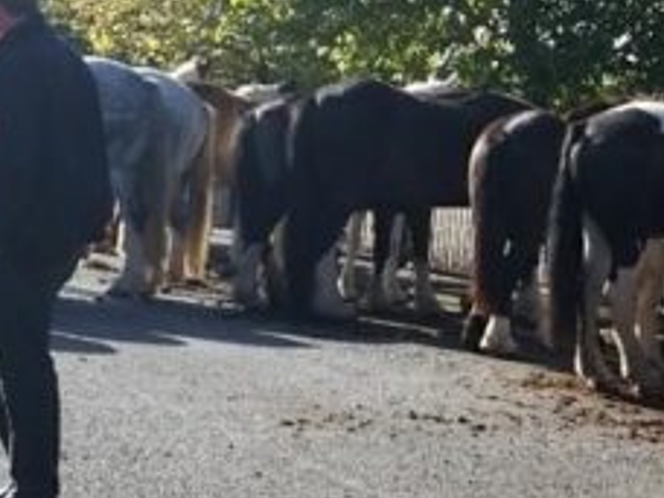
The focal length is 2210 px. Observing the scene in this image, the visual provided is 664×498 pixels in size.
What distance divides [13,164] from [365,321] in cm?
829

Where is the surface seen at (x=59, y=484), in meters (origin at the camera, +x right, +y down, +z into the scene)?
(-0.90, 0.79, 7.56)

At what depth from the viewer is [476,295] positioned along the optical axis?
43.8 feet

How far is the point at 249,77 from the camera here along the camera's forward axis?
88.2 feet

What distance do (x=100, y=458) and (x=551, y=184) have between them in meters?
5.53

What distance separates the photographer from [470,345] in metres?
13.5

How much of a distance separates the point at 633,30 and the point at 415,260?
14.8ft

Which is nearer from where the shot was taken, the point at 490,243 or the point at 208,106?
the point at 490,243

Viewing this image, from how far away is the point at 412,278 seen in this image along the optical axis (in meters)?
18.2

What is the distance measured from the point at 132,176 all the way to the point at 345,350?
3.77m

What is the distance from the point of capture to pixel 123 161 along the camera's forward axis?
16.3 meters

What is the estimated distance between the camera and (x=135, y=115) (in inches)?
652

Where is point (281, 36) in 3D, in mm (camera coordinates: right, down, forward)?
(-476, -2053, 21528)

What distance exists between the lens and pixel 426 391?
1113cm

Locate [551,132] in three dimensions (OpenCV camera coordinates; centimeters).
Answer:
(136, -72, 1363)

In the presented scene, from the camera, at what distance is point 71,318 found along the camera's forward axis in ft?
45.6

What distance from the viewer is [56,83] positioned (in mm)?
7171

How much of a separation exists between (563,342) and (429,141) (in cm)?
355

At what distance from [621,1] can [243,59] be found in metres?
7.74
